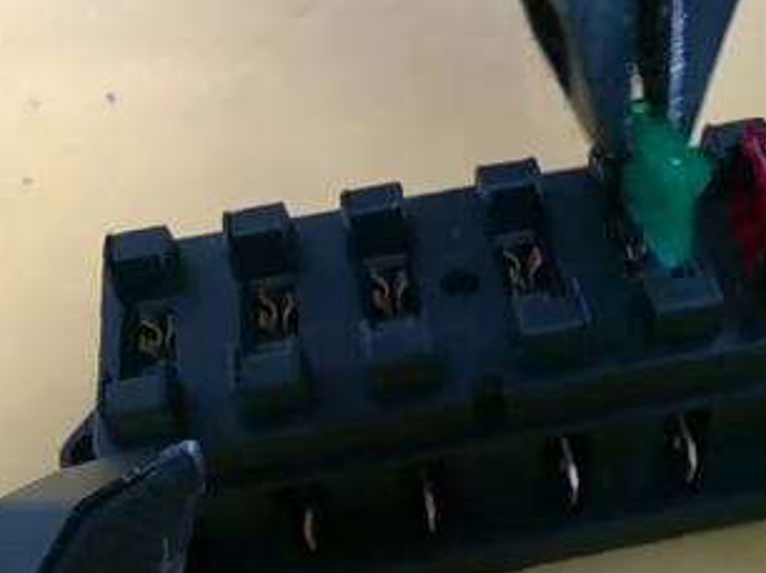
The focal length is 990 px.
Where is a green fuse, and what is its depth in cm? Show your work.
Location: (662, 188)
Endpoints: (653, 253), (674, 124)
Apparent size = sqrt((674 - 653)**2 + (253 - 124)**2) = 131 px
Actual size ~ 1.4 cm
Depth = focal length * actual size / apparent size = 990 * 1.4 / 131 = 10.6 cm
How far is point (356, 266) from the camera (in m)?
0.124
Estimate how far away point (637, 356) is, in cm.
11.1
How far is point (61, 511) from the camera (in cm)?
7.3
